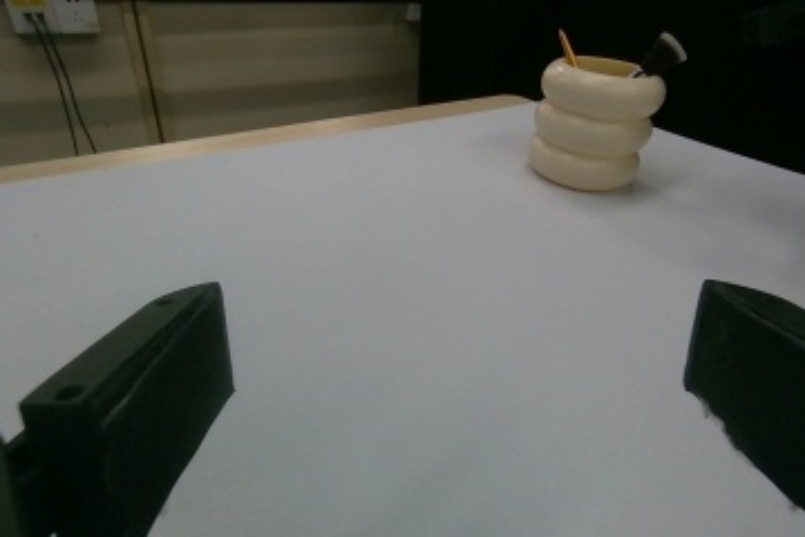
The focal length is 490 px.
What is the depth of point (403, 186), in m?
0.415
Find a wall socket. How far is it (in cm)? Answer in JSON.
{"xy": [63, 21], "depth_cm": 115.8}
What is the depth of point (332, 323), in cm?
26.4
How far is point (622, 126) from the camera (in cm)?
40.0
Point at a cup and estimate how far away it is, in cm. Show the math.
Location: (600, 106)
Edges: (538, 110), (649, 137)
Size in the image = sqrt((649 - 538)^2 + (137 - 110)^2) = 114 px
True size: about 9.6 cm
Depth = focal length * true size / size in the image = 490 * 9.6 / 114 = 41.3 cm
